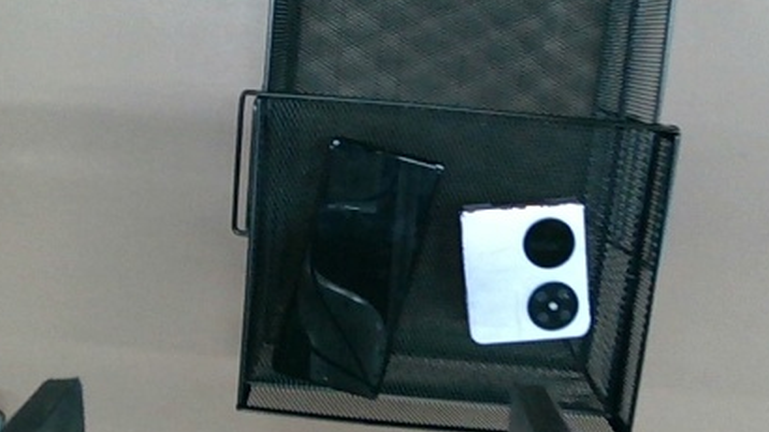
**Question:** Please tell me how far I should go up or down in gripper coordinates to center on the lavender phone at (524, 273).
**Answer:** Down by 5.7 centimetres

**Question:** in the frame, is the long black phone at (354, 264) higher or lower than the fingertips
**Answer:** Higher

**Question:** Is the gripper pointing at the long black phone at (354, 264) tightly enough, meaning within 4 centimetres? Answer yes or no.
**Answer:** No

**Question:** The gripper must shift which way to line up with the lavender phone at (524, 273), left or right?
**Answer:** Right

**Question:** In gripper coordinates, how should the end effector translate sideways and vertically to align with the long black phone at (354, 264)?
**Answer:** Right by 1.6 centimetres, then down by 5.3 centimetres

